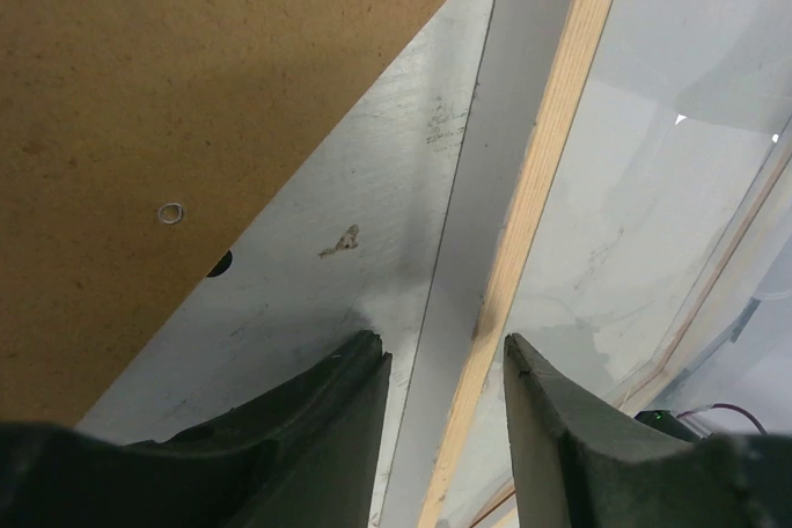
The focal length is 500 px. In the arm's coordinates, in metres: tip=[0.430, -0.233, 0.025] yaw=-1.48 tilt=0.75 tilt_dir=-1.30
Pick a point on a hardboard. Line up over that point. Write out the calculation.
Hardboard: at (152, 103)
Where the gripper would land: (434, 335)
Error right in the image: about -0.047 m
Error up in the image: about 0.085 m
Image right, in the arm's axes = (cos(yaw), sin(yaw)) = (cos(-1.48), sin(-1.48)) = (0.091, -0.996)
Image up, in the arm's axes = (-sin(yaw), cos(yaw)) = (0.996, 0.091)
Move = error right * image right + error up * image up = -0.047 * (0.091, -0.996) + 0.085 * (0.996, 0.091) = (0.080, 0.055) m
Target = tip + move = (0.430, -0.233) + (0.080, 0.055) = (0.510, -0.178) m
Distance to move = sqrt(0.080^2 + 0.055^2) = 0.097 m
Lined up before the move (within 0.02 m)? 0.097 >= 0.02, so no
